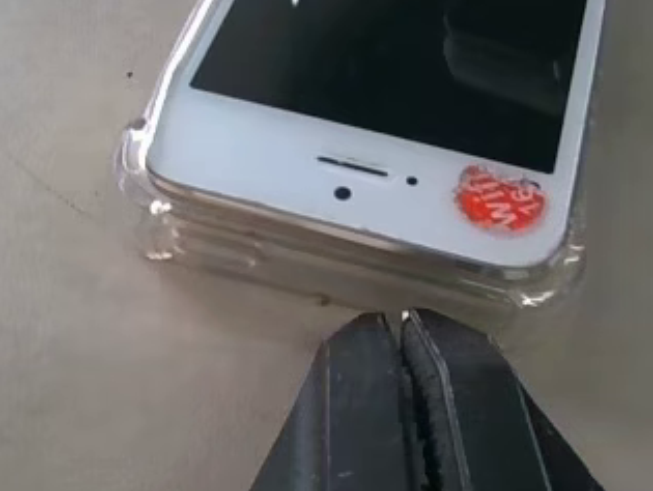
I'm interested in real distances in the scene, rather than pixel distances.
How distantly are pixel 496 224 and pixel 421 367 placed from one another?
0.086 ft

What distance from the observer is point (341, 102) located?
109mm

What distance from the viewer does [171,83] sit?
109 millimetres

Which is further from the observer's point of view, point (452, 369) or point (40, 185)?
point (40, 185)

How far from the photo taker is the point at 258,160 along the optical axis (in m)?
0.10

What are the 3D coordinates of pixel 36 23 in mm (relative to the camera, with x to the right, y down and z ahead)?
(-47, -36, 134)

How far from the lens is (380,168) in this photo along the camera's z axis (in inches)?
4.08

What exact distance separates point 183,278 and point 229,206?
0.051 feet

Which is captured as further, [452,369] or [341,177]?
[341,177]

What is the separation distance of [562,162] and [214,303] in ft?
0.16

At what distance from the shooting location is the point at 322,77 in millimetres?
112

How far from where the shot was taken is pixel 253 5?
0.12 meters

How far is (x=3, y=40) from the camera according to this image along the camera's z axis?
0.430ft

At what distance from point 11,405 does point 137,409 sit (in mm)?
15

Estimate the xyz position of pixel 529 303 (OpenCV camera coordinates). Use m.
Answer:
(0.025, 0.007, 0.102)

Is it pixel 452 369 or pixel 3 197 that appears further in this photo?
pixel 3 197

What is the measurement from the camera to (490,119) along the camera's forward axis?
109 mm

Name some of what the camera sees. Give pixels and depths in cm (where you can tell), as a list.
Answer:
- phone [388, 11]
- case [154, 222]: 10.5 cm
